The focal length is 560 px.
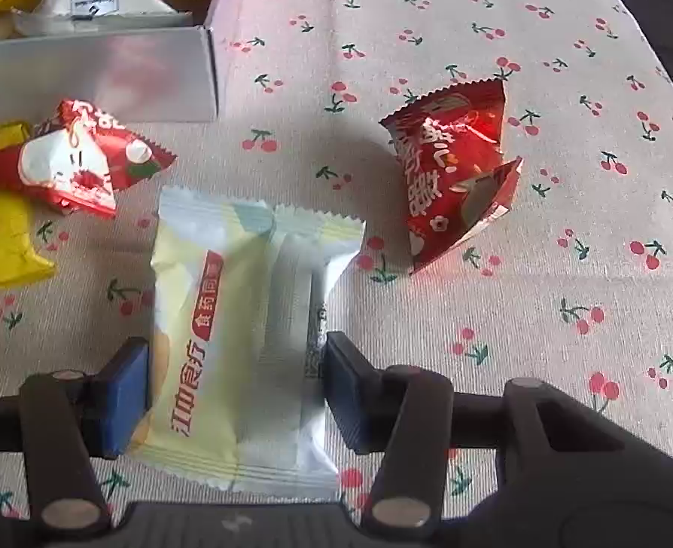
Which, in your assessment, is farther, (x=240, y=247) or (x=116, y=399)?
(x=240, y=247)

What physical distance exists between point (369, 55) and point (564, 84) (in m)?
0.098

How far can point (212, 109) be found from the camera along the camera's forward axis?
0.213m

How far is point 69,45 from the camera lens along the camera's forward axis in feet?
0.588

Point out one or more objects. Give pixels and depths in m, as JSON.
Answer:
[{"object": "crumpled red packet", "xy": [455, 172], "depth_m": 0.179}, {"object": "red-and-white packet", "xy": [78, 160], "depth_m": 0.166}, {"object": "cherry-print tablecloth", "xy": [466, 25], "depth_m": 0.267}, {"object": "pale yellow-green packet", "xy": [240, 334], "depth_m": 0.137}]

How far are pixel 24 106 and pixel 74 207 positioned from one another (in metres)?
0.078

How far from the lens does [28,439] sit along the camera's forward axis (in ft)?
0.225

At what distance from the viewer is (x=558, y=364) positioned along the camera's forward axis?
0.176m

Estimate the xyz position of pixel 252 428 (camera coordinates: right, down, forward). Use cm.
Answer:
(-1.9, 3.7, 13.0)

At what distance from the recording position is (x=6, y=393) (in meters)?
0.155

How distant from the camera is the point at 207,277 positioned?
5.51 inches

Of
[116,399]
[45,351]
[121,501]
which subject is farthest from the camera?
[45,351]

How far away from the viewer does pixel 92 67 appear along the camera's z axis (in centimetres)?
19.0

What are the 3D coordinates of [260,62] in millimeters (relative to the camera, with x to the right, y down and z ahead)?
(-33, -96, 241)

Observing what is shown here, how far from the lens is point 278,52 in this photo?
24.6 cm

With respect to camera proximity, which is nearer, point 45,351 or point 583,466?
point 583,466

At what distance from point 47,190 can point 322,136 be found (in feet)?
0.357

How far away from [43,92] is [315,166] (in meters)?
0.116
